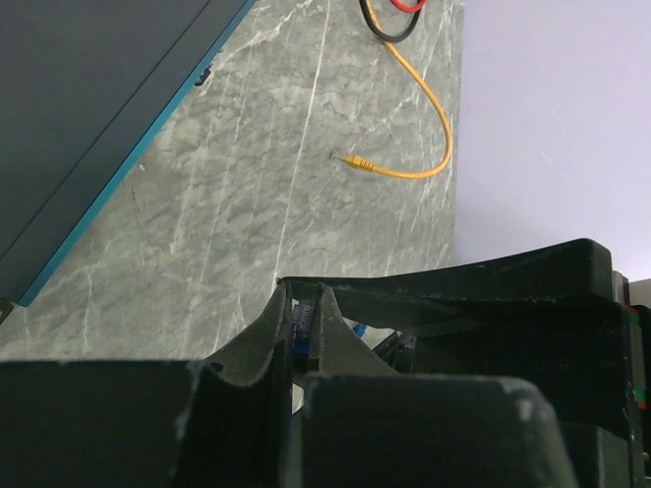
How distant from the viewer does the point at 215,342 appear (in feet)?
1.021

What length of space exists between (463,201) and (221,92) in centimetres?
56.3

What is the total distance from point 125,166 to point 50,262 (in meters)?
0.056

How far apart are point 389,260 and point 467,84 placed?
375 millimetres

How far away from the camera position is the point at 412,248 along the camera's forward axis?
1.947 feet

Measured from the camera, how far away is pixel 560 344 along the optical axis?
0.131 m

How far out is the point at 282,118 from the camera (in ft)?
1.115

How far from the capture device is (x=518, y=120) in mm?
657

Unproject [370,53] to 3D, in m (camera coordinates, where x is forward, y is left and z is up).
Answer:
(0.438, -0.052, 0.214)

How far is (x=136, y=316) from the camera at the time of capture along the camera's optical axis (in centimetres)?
25.6

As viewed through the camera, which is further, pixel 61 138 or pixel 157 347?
pixel 157 347

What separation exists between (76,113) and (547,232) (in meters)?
0.696

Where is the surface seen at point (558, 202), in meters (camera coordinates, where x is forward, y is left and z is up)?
(0.649, -0.386, 0.072)

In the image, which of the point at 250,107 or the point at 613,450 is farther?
the point at 250,107

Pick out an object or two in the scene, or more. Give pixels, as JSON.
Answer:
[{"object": "plug", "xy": [303, 329]}]

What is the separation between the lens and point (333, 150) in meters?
0.404

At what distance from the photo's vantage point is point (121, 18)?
18.5 centimetres
